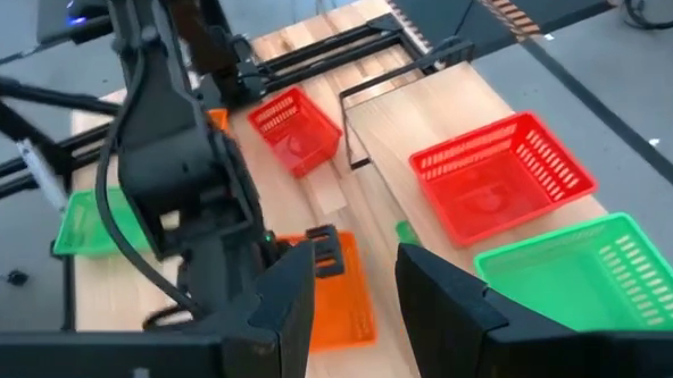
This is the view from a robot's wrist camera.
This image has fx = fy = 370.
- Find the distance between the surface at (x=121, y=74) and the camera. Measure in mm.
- about 2035 mm
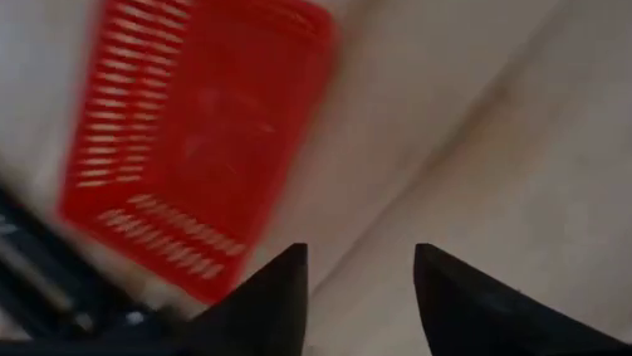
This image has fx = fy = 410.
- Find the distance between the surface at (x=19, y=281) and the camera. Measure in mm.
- about 320 mm
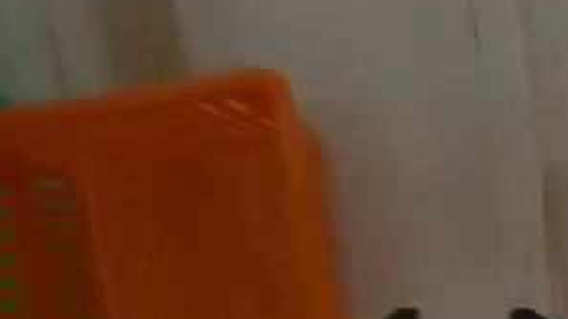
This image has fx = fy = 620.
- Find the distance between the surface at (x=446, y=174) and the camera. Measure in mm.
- about 192 mm
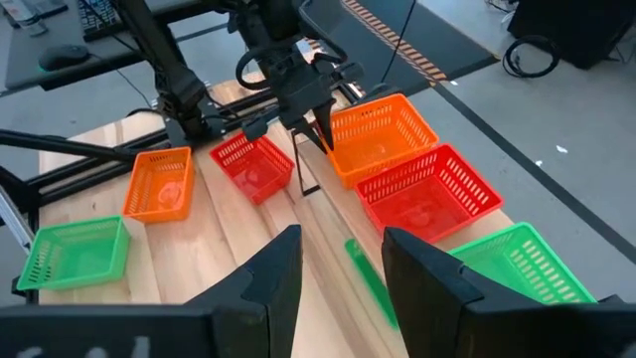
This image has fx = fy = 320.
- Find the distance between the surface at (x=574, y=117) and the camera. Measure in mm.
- about 1853 mm
